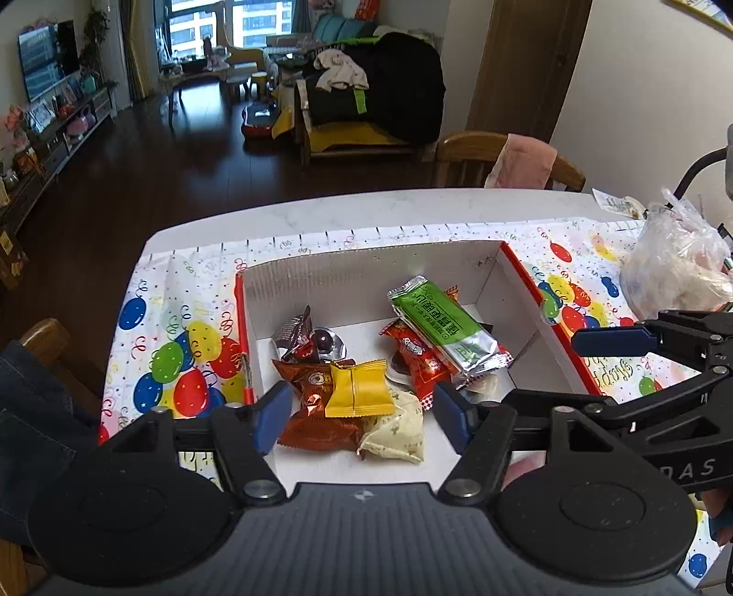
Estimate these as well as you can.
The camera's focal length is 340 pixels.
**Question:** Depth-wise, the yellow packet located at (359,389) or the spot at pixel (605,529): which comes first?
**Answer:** the spot at pixel (605,529)

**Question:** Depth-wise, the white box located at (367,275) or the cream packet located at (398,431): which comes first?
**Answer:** the cream packet

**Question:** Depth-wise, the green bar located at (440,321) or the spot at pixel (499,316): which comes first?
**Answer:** the green bar located at (440,321)

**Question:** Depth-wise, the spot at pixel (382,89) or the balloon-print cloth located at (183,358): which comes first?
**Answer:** the balloon-print cloth located at (183,358)

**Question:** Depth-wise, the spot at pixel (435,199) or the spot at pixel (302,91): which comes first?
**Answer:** the spot at pixel (435,199)

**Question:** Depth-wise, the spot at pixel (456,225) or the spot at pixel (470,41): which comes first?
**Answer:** the spot at pixel (456,225)

